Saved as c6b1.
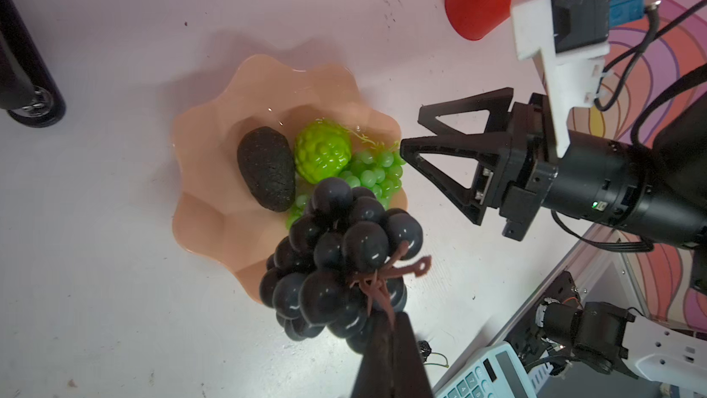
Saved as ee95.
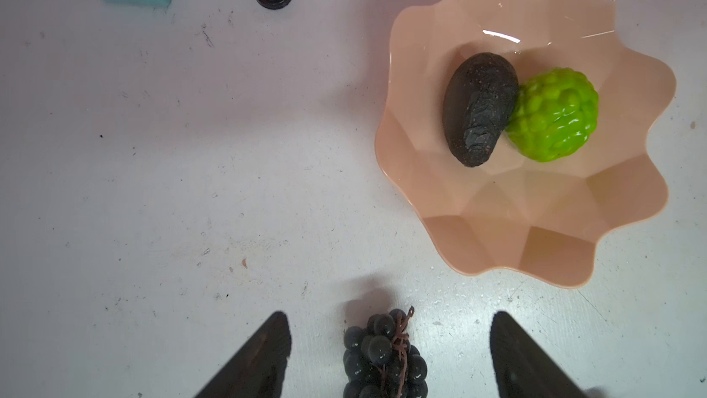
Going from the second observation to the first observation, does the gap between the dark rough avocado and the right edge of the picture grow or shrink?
grow
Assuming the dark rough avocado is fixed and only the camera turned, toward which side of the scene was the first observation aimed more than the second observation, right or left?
right
